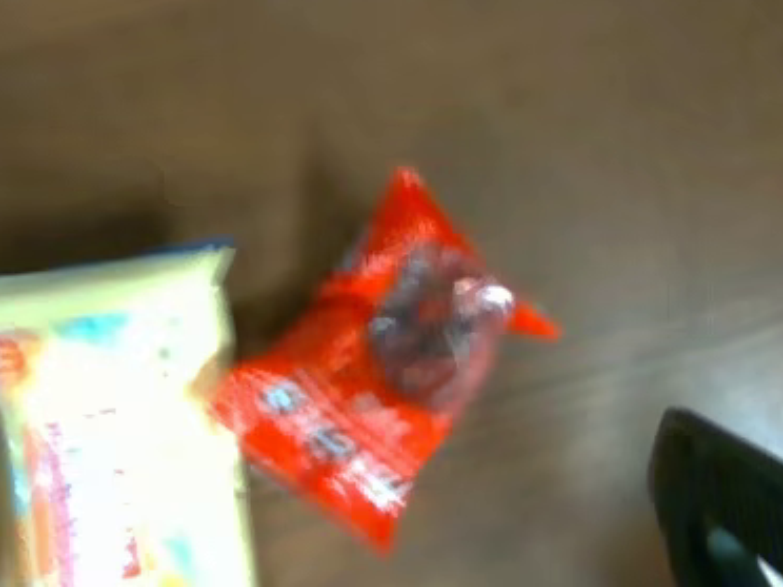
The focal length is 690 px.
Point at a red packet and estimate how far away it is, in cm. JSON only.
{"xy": [339, 407], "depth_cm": 31.0}
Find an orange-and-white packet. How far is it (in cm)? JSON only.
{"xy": [72, 352], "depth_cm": 29.1}
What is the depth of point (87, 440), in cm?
30.2
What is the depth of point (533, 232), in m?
0.365
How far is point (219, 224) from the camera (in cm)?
35.1
